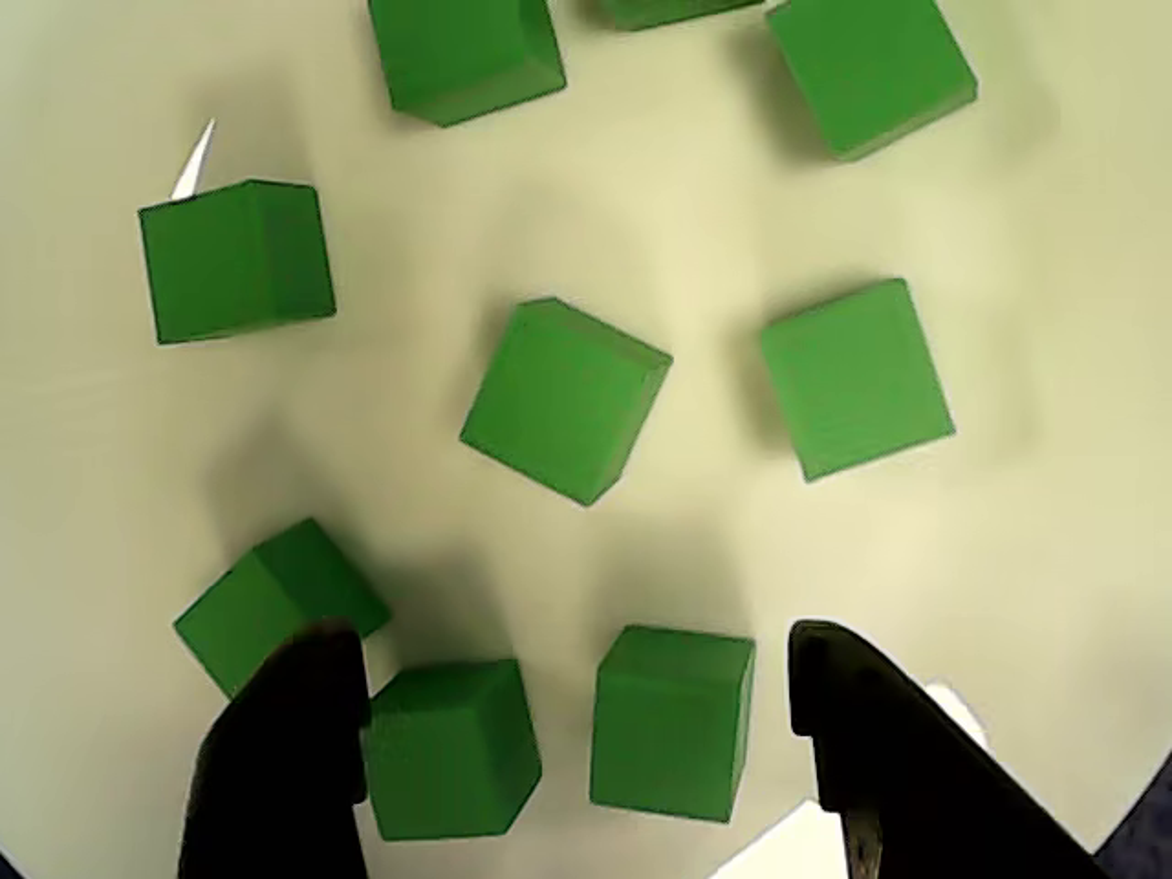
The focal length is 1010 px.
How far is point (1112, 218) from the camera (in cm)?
14.3
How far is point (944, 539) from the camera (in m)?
0.153
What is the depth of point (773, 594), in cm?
15.8
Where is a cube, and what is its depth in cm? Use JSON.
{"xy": [672, 694], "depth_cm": 14.3}
